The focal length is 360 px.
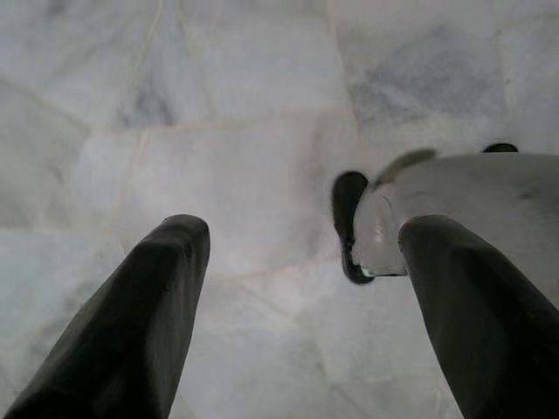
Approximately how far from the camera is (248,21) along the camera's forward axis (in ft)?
1.869

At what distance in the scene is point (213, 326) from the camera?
0.655 metres

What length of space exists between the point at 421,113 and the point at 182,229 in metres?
0.579

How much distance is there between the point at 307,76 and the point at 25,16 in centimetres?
48.3

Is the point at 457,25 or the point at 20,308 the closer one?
the point at 457,25

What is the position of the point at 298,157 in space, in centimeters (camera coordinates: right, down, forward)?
(2.5, -8.6, 60.1)

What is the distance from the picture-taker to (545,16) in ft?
1.828

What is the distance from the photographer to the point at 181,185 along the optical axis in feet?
2.027

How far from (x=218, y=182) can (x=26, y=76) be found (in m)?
0.378

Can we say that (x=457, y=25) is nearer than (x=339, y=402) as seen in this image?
Yes

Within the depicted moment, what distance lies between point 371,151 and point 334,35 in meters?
0.195

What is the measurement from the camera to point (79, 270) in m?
0.680

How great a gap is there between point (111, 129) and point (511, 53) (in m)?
0.673

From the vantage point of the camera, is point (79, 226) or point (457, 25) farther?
point (79, 226)

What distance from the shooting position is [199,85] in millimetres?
591

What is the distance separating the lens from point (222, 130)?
1.971 feet

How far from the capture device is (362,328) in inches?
25.34

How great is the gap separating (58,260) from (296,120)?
52.3cm

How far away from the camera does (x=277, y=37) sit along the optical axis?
57.2cm

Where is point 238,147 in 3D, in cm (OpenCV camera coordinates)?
(-7.5, -10.3, 60.4)

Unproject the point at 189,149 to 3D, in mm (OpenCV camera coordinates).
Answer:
(-158, -100, 608)
